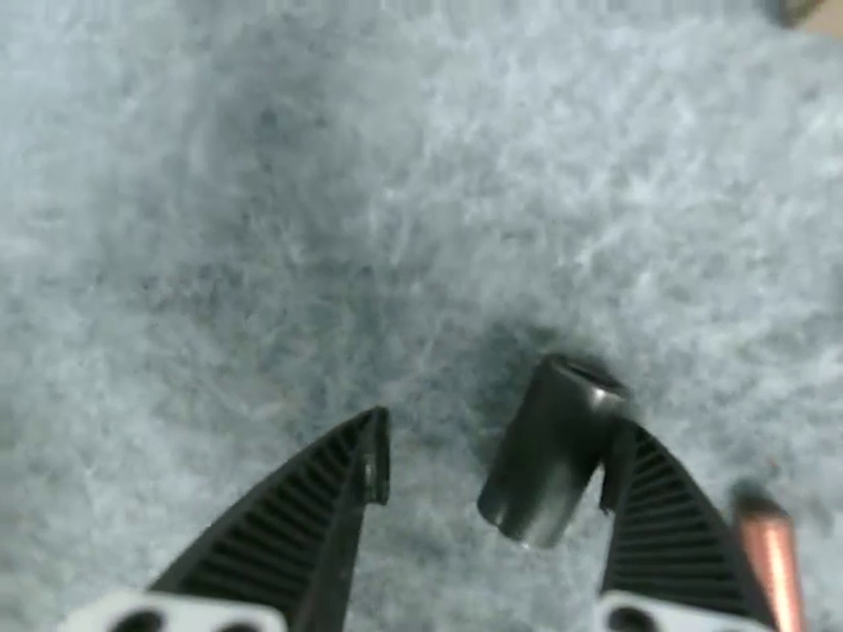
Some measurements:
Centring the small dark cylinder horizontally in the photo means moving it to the left.
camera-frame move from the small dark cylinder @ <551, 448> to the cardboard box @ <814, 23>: 4.2 cm to the right, 7.3 cm up and 1.0 cm back
